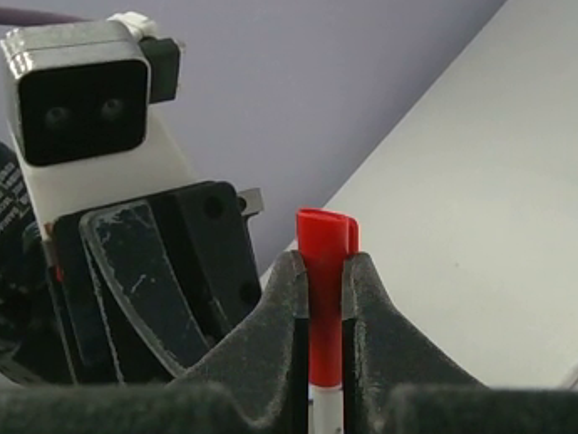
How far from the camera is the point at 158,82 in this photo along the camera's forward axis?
231 millimetres

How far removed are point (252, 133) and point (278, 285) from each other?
0.667m

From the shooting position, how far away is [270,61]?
75.8 centimetres

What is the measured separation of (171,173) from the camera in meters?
0.244

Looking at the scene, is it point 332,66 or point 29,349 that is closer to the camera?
point 29,349

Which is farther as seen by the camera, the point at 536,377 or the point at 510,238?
the point at 510,238

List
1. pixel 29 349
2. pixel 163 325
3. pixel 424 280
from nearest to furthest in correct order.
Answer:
pixel 163 325
pixel 29 349
pixel 424 280

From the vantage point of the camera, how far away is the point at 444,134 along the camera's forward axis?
26.19 inches

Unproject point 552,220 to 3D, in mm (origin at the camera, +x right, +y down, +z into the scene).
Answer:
(184, 2, 449)

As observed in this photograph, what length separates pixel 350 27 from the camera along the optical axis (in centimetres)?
76.4

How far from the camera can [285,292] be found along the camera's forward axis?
116 mm

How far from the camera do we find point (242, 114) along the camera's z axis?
770 mm

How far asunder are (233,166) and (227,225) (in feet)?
1.853

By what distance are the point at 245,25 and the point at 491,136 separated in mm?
314

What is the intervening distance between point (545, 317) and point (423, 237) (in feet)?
0.601

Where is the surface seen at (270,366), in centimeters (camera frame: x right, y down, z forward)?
(-0.2, 1.9, 8.5)

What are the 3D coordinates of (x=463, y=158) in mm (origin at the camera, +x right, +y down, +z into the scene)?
(163, -55, 605)

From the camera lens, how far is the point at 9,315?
329mm

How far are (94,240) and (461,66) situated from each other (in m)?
0.618

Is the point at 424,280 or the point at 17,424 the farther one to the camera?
the point at 424,280

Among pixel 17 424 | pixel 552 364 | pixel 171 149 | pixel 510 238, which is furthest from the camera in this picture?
pixel 510 238

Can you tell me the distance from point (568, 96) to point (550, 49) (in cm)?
9.7

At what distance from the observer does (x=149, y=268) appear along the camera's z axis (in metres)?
0.211
